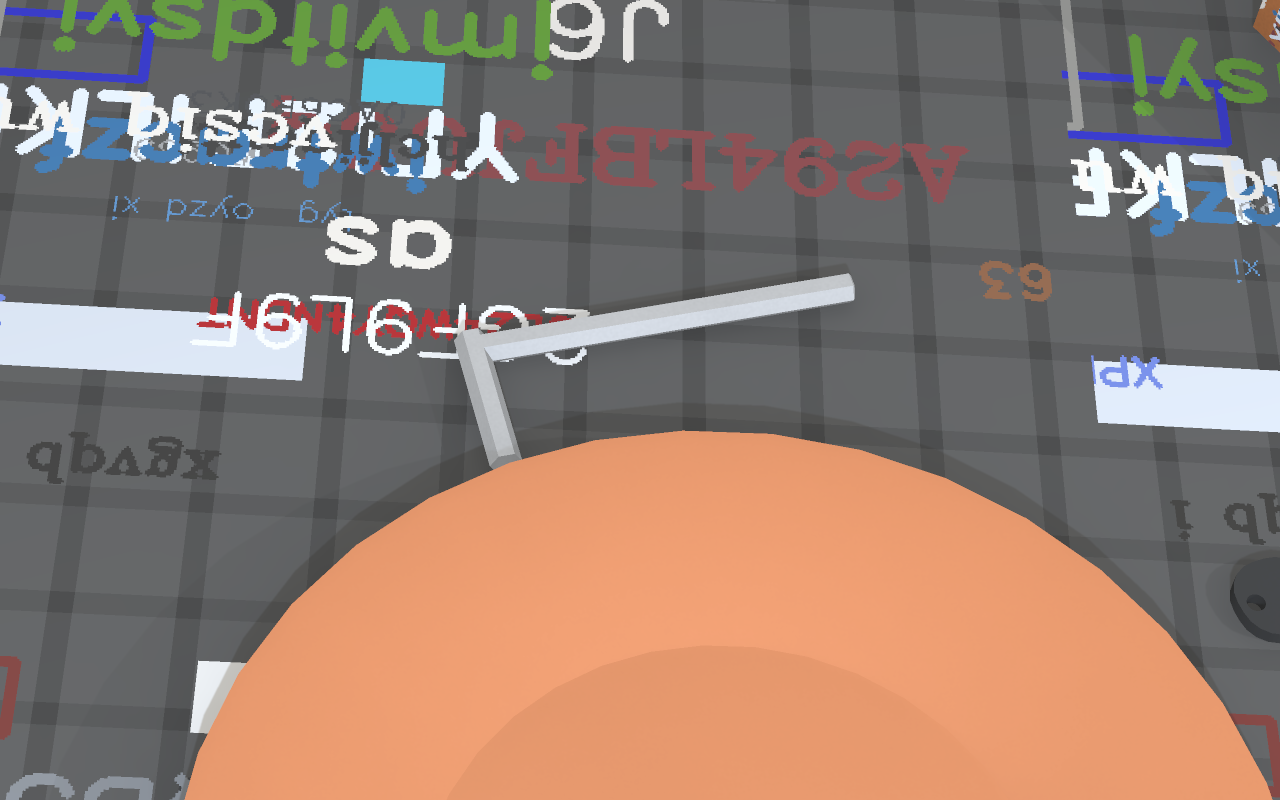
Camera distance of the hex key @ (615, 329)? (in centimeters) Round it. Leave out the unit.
62
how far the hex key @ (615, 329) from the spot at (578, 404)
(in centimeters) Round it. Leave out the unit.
2
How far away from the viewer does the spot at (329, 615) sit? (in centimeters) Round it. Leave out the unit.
56
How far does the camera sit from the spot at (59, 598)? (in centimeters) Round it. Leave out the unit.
58
